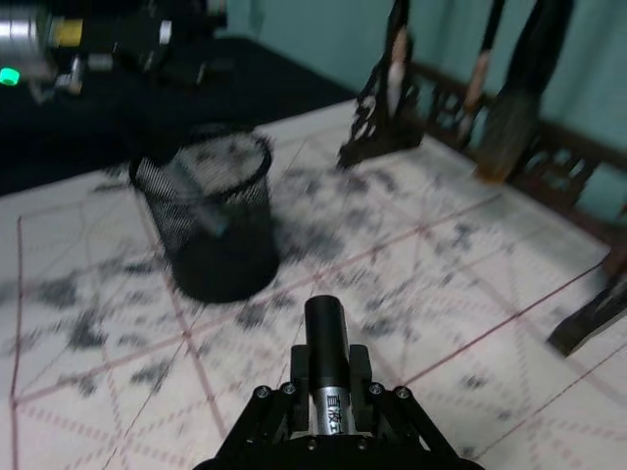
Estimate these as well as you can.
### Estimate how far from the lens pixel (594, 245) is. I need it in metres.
It's roughly 0.310 metres from the lens.

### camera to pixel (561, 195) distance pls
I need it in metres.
Depth: 0.256 metres.

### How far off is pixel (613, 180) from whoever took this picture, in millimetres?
317 millimetres.

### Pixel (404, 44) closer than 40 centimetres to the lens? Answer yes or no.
yes

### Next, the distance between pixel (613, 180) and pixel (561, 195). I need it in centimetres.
Approximately 10.5 centimetres.

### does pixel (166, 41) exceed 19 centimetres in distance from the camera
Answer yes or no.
yes

